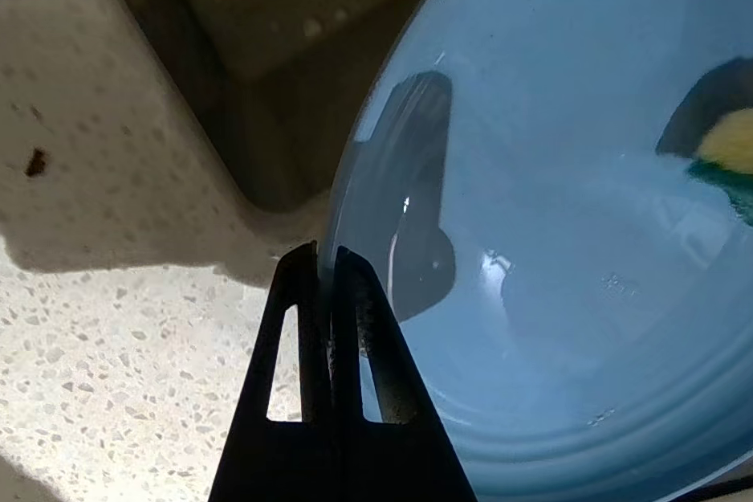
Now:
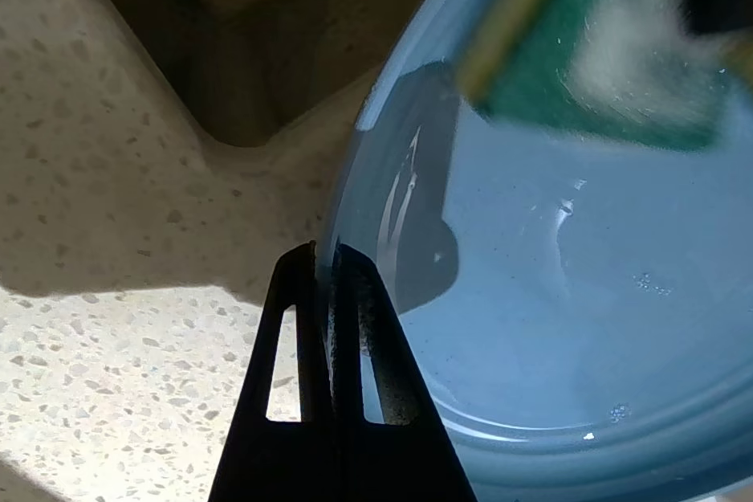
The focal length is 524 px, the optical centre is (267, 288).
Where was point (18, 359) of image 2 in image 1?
[69, 385]
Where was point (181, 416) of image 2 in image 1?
[204, 442]
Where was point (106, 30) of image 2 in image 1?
[181, 121]
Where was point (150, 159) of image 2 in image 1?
[204, 223]
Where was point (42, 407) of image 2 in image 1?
[83, 429]
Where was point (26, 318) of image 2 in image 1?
[81, 349]
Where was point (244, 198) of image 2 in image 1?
[278, 258]
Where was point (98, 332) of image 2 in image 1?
[141, 365]
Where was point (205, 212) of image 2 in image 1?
[245, 268]
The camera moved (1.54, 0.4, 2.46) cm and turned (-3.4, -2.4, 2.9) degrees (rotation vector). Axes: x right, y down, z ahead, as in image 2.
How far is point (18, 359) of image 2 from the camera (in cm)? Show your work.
In image 1: (69, 385)
Lens distortion: small
With the camera's turn undone = (69, 385) rotated by (3.4, 2.4, -2.9) degrees = (100, 361)
Shift in x = 100 - 18 = 82 px
Pixels from centre = 100 - 267 = -167 px
Depth = (focal length * move right - pixels from centre * move ahead) / shift = (524 * 1.54 - (-167) * 2.46) / 82 = (806.96 - (-410.82)) / 82 = 1217.78 / 82 = 14.9 cm
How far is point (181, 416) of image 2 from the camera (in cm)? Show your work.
In image 1: (204, 442)
Lens distortion: small
With the camera's turn undone = (204, 442) rotated by (3.4, 2.4, -2.9) degrees = (234, 411)
Shift in x = 234 - 181 = 53 px
Pixels from centre = 234 - 267 = -33 px
Depth = (focal length * move right - pixels from centre * move ahead) / shift = (524 * 1.54 - (-33) * 2.46) / 53 = (806.96 - (-81.18)) / 53 = 888.14 / 53 = 16.8 cm
